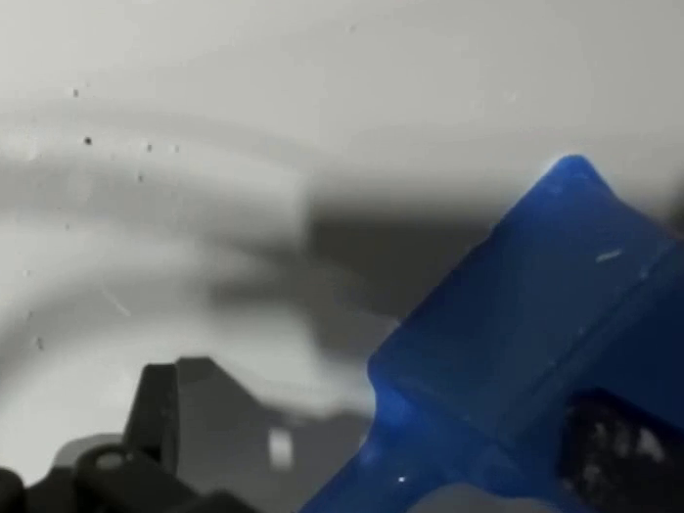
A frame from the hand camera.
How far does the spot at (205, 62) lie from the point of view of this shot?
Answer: 0.155 m.
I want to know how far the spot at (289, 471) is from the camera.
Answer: 0.188 m.
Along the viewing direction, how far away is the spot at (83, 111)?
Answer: 0.148 m.
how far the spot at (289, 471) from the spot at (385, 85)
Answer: 0.101 m.
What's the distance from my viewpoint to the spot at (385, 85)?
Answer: 0.171 m.
